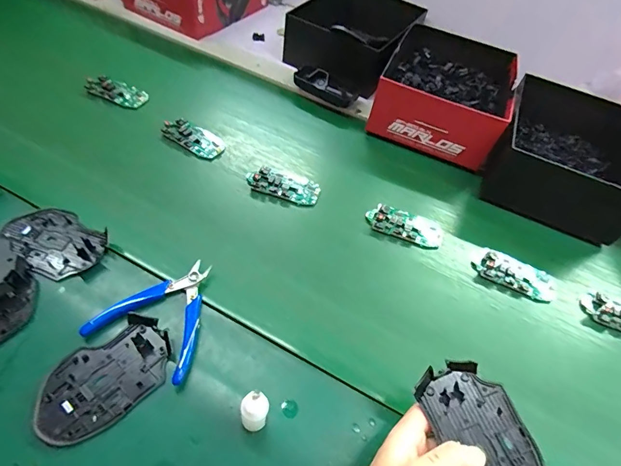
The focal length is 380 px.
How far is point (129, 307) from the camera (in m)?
0.366
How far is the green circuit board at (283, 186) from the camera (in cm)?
51.1
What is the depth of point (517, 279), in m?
0.457
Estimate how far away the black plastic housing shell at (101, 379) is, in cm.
33.7
